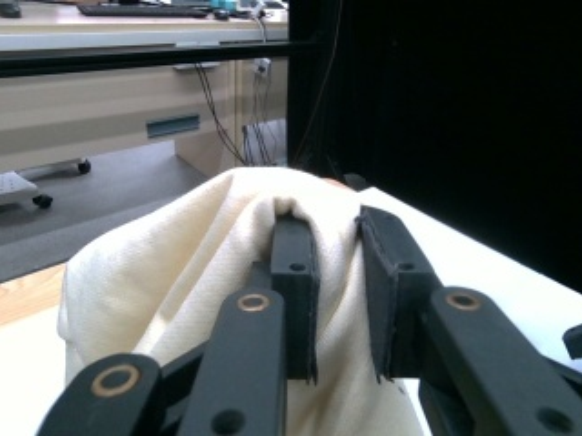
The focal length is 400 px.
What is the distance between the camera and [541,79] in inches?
42.25

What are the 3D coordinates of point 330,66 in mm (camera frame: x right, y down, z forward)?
(141, -547, 1417)

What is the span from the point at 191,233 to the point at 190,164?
6.754 ft

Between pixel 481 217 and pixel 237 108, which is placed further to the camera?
pixel 237 108

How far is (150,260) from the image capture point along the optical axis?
0.130m

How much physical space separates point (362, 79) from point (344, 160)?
1.131 ft

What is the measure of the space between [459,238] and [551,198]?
80.7 centimetres

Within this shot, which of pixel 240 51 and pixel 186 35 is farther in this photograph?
pixel 186 35

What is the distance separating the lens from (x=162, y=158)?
2138 mm

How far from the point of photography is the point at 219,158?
1.846 m

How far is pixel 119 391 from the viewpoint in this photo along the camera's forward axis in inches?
2.18

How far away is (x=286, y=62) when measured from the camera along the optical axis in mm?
1639

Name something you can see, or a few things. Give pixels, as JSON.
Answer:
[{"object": "cloth", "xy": [210, 264]}]

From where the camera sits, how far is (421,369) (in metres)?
0.079

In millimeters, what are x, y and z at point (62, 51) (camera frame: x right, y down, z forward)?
(-590, -431, 1019)

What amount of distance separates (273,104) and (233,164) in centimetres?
31.6

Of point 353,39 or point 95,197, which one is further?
point 95,197

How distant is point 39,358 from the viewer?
1.104ft
